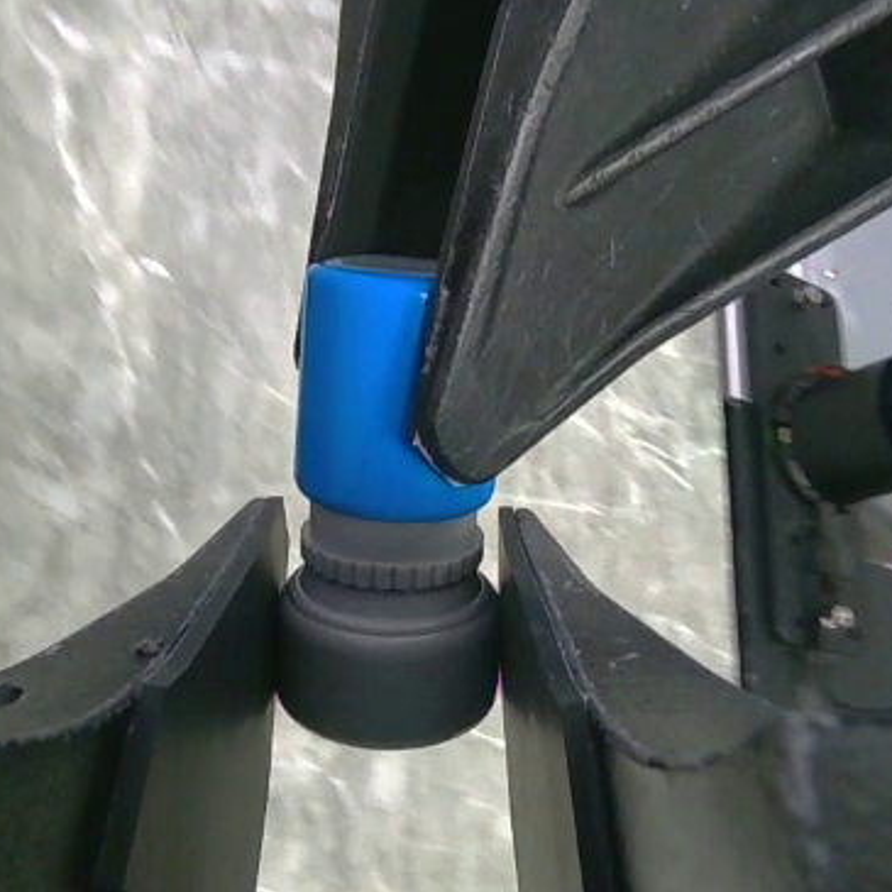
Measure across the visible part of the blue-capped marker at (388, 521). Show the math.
Actual span: about 6.2 cm
Endpoints: (388, 260), (388, 746)
Span in the image = 746 - 260 = 486 px
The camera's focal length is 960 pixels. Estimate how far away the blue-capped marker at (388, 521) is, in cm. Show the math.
Depth = focal length * actual span / span in the image = 960 * 6.2 / 486 = 12.2 cm
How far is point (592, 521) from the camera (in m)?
0.41
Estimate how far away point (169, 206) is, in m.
0.34
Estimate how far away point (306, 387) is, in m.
0.13
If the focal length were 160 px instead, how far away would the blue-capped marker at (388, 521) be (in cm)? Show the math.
Depth = focal length * actual span / span in the image = 160 * 6.2 / 486 = 2.0 cm
